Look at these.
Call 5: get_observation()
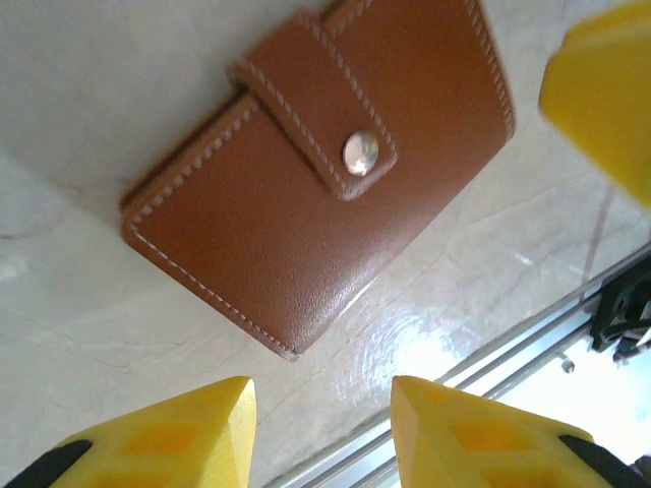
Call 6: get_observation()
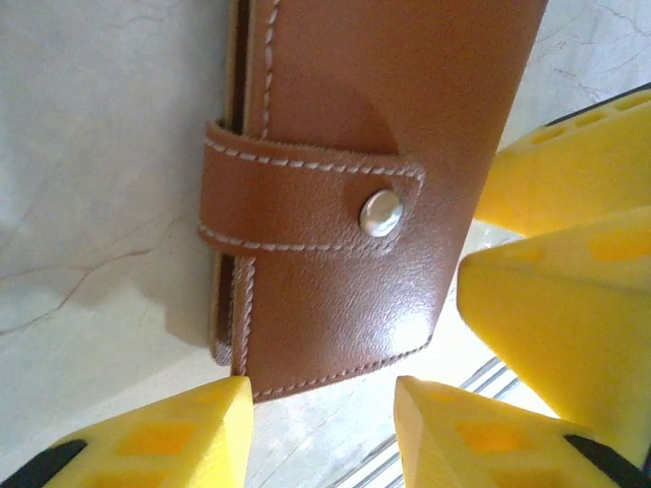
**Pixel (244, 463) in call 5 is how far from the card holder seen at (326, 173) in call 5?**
6.5 centimeters

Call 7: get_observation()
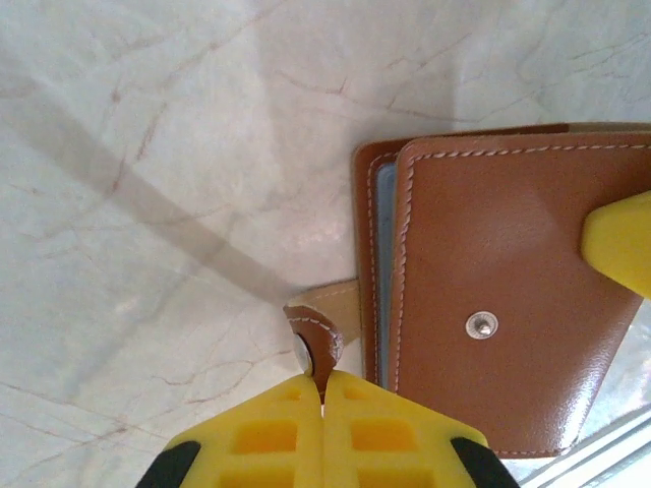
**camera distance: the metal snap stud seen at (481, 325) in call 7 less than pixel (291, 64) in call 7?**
No

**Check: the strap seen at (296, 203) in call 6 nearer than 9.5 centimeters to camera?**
Yes

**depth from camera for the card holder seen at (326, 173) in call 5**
9.5 centimeters

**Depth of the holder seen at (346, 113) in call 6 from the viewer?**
7.0 centimeters

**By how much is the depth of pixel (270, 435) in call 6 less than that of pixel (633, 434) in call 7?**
11.8 centimeters

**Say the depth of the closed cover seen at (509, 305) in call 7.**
11.2 centimeters

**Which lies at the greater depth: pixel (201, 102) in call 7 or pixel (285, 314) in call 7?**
Pixel (285, 314) in call 7

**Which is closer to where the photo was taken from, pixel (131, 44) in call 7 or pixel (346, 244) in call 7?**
Pixel (131, 44) in call 7

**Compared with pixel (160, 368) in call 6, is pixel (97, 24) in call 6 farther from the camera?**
No

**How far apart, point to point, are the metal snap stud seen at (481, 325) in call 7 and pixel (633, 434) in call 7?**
23.4 centimeters

